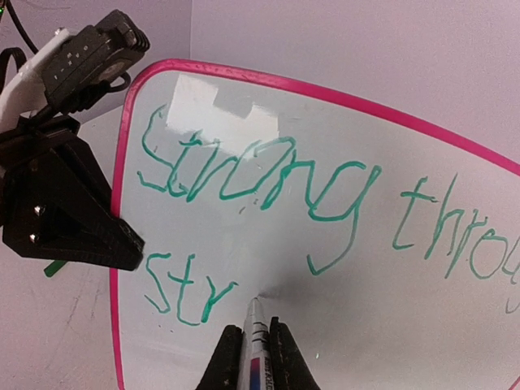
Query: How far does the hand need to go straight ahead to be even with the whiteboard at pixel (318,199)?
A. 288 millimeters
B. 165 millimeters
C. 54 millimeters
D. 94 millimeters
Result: C
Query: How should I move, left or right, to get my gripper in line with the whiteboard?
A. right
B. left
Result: A
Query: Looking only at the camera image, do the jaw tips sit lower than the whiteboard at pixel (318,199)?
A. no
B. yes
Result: B
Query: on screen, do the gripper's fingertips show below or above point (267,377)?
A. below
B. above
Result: B
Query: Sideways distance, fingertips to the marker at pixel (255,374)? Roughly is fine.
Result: left: 2 millimeters
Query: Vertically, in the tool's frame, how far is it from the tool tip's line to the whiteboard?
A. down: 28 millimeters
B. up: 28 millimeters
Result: B
